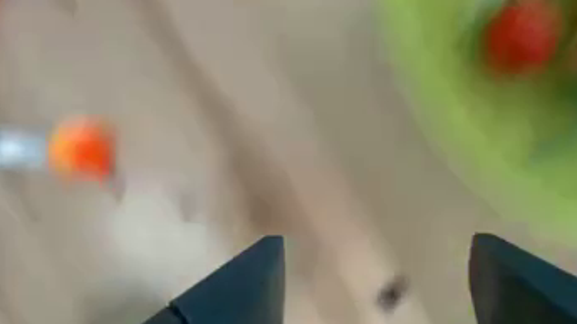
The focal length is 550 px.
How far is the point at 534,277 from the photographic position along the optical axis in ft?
0.269

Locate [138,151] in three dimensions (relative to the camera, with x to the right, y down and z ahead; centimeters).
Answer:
(-9.0, -0.6, 34.0)

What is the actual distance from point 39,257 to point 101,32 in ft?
0.458

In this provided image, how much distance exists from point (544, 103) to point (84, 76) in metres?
0.264

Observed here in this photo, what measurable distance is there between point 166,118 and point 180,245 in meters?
0.078

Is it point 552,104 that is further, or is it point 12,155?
point 12,155

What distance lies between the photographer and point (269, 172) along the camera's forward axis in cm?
34.3

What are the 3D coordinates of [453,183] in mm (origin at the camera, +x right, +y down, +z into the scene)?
(108, 14, 347)

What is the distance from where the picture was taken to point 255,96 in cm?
34.4

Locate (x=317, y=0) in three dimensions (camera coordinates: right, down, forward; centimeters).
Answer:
(2.0, -10.2, 34.6)

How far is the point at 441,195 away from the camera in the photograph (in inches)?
13.64

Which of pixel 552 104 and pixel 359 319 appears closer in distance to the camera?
pixel 552 104

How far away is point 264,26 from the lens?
345 mm

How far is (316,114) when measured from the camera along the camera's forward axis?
0.345 meters

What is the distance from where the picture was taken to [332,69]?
346mm

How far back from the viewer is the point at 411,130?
0.347 metres

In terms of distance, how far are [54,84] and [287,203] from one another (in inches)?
6.16

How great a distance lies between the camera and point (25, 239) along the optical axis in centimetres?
33.6

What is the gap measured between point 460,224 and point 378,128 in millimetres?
82

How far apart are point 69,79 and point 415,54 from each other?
0.264 meters
